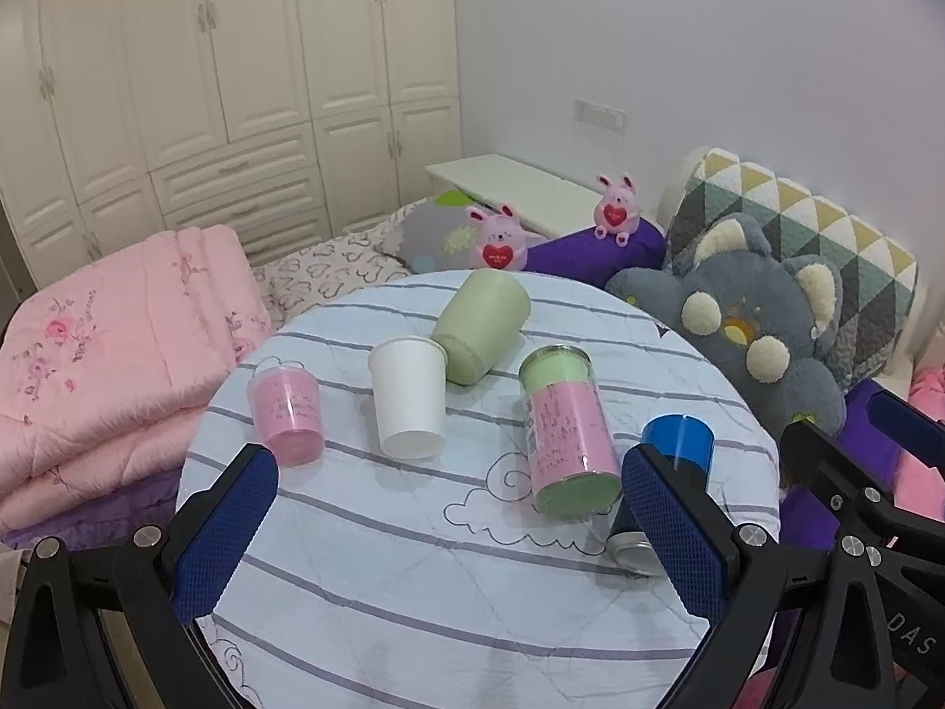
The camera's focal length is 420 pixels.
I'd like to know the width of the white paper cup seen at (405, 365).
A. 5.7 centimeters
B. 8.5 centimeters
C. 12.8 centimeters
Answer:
A
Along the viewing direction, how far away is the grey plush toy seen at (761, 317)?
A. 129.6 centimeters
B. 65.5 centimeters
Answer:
B
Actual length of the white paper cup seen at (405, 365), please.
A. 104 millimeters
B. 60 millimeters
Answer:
A
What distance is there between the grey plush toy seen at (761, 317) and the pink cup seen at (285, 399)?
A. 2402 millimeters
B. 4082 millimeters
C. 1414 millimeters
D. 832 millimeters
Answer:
D
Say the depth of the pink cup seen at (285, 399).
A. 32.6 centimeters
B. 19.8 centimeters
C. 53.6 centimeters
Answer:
A
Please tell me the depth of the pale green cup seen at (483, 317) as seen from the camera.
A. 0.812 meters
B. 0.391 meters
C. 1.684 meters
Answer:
B
